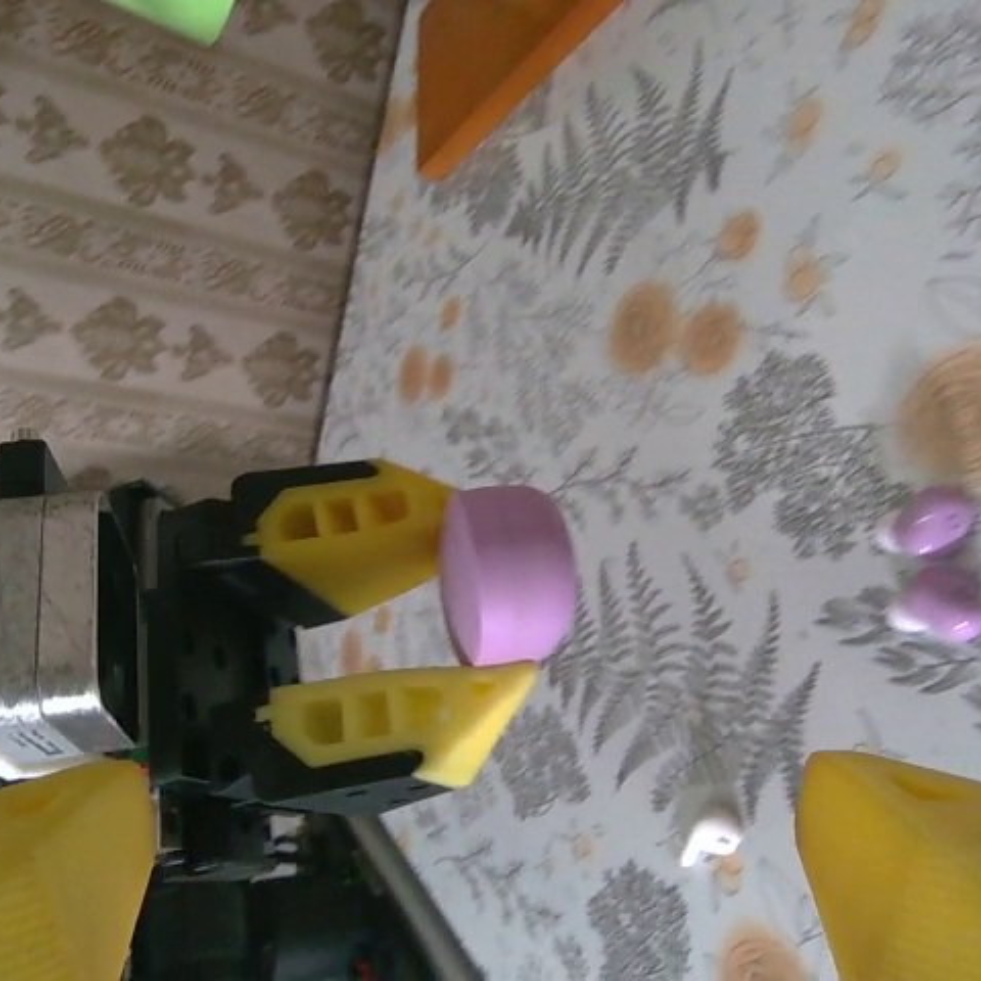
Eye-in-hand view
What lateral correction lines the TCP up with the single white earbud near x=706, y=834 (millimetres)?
right: 83 mm

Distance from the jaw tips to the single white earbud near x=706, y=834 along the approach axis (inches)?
5.1 in

